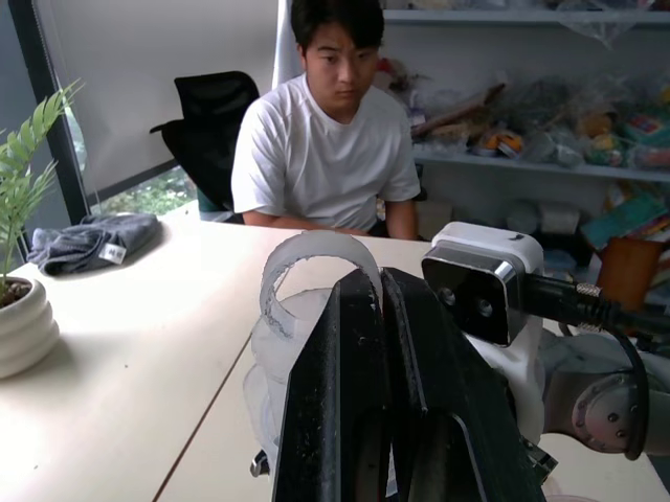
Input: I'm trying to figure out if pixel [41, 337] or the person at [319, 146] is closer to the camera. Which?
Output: Pixel [41, 337] is nearer.
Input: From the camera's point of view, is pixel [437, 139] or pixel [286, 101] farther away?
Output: Pixel [437, 139] is the farther one.
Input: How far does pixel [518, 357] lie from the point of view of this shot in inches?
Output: Roughly 7.1 inches.
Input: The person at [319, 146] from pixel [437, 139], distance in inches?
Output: The distance is about 26.4 inches.
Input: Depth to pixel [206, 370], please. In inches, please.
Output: Approximately 16.6 inches.
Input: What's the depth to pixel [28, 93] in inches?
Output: Roughly 29.1 inches.
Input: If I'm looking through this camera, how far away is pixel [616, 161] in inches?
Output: Pixel [616, 161] sits about 53.9 inches away.
